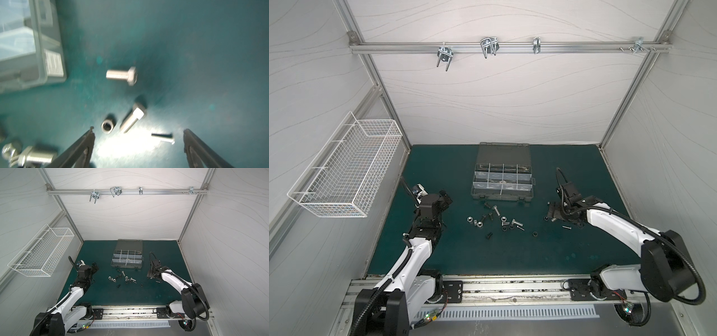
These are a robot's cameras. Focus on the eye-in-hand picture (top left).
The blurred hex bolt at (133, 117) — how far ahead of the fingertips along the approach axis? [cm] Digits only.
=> 6
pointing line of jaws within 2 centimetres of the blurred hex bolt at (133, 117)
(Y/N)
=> N
